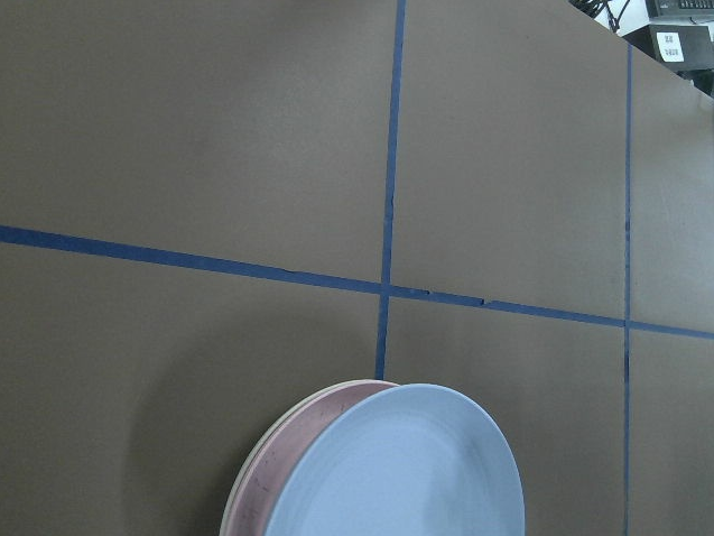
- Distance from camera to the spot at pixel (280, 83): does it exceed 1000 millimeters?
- No.
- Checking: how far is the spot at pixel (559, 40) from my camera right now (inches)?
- Approx. 25.2 inches.
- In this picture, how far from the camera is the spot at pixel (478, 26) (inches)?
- Approx. 22.1 inches.
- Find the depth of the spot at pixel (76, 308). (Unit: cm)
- Approx. 33.6 centimeters.
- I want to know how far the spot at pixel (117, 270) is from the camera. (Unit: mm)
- Approx. 351 millimeters.
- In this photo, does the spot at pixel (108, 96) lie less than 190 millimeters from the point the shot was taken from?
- No.
